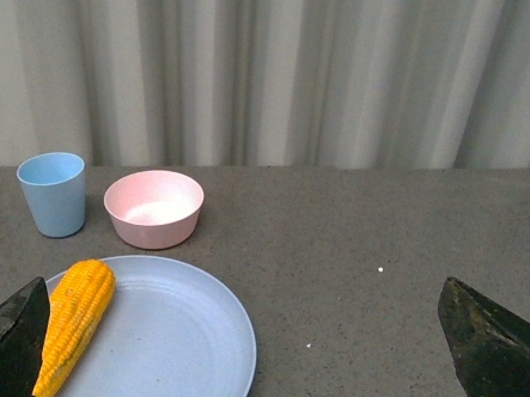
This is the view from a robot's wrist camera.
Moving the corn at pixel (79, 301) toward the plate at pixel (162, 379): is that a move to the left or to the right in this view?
right
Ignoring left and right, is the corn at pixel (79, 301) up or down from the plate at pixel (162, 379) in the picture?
up
